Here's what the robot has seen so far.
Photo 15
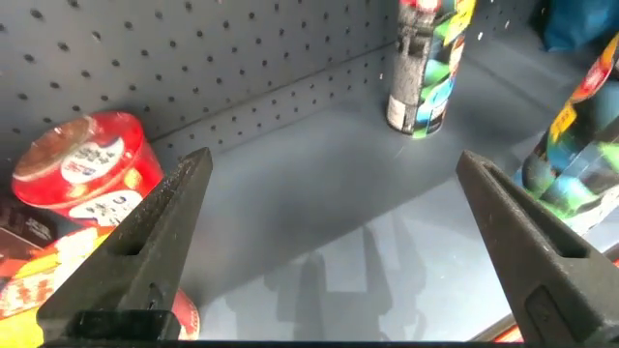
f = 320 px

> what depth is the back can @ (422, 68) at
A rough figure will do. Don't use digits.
twenty-nine centimetres
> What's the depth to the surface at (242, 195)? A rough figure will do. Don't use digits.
thirty-two centimetres
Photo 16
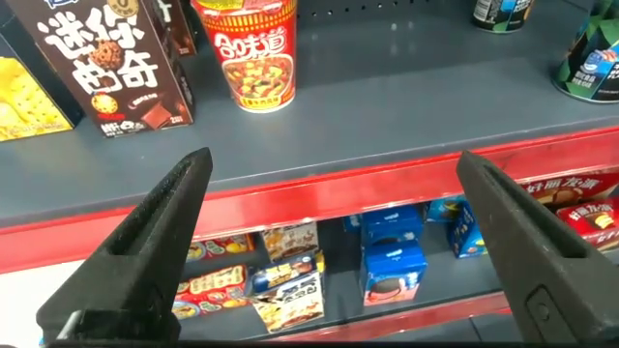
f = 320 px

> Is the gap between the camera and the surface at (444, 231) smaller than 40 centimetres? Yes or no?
no
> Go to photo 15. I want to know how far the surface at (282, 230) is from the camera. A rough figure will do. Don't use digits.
thirty centimetres
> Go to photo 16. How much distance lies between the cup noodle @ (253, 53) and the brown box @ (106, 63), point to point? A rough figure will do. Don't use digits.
twelve centimetres
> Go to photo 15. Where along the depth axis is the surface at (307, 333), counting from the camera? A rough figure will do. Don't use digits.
twenty-four centimetres
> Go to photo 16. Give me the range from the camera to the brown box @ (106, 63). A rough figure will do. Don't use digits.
twenty-six centimetres
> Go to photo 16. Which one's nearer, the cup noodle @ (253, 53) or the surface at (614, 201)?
the cup noodle @ (253, 53)
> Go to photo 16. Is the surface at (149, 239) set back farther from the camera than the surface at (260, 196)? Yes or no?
no
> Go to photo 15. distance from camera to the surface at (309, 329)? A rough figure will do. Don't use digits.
twenty-four centimetres
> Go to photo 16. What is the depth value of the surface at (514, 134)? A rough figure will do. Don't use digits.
twenty-eight centimetres
